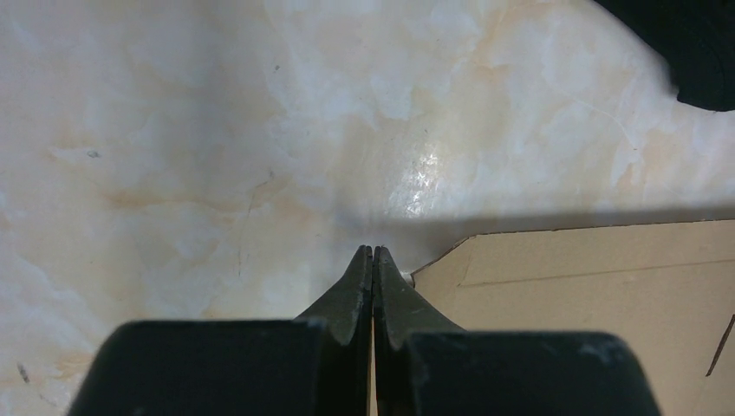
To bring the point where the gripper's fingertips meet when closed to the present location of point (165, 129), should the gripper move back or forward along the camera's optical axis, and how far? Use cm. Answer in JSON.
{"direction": "back", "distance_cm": 2.2}

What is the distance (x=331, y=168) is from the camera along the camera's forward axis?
0.146 m

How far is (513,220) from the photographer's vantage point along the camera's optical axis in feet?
0.569

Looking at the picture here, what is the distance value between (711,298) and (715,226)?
5.1 cm

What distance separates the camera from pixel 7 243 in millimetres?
127

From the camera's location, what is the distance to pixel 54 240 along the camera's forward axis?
0.130 meters

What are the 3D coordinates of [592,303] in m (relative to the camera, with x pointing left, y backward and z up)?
(-0.118, -0.201, -0.052)

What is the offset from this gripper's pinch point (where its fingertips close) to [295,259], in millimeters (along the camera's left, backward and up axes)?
(32, -5, -2)

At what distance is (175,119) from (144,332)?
0.113 meters

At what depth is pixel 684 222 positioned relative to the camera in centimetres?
19.8

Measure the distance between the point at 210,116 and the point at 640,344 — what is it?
26.2 centimetres

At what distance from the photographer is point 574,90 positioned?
0.160 meters

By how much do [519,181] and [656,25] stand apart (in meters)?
0.082

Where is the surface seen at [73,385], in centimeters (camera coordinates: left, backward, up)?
(12.0, -14.8, -7.1)

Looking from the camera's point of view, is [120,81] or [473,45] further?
[473,45]

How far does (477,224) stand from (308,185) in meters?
0.078

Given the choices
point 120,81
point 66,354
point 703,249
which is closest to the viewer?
point 120,81

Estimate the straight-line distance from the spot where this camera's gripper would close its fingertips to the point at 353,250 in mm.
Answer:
13

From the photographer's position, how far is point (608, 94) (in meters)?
0.165

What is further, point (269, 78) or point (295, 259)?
point (295, 259)

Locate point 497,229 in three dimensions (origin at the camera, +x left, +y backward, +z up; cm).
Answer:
(-5.7, -17.3, -1.0)

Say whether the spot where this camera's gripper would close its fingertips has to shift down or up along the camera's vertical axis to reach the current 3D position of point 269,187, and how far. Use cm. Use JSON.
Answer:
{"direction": "up", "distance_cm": 2.7}

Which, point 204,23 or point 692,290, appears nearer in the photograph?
point 204,23

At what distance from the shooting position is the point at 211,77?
126mm

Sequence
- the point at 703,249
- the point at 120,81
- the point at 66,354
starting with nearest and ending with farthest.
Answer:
the point at 120,81
the point at 66,354
the point at 703,249

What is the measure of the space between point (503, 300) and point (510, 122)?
8.7 cm

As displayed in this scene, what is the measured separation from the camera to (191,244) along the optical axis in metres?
0.142
